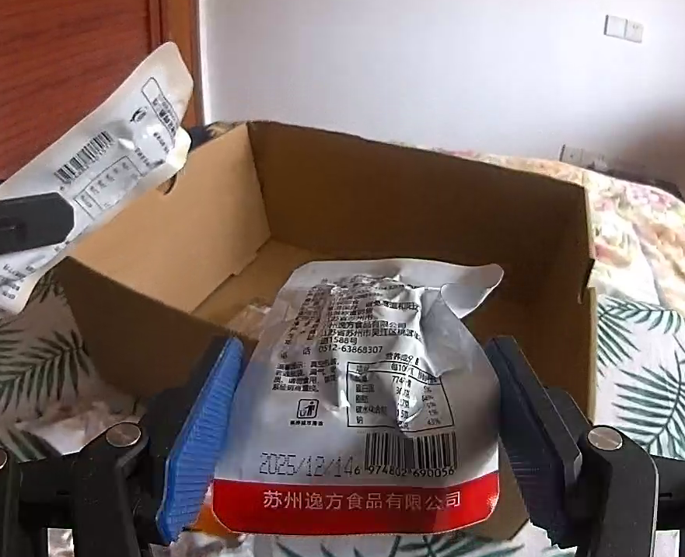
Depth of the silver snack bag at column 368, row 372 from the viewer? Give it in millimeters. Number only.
107
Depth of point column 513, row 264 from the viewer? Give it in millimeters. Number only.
381
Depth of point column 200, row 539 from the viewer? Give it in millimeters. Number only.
221
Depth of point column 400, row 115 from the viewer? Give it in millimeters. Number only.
2046
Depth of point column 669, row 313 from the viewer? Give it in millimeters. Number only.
384
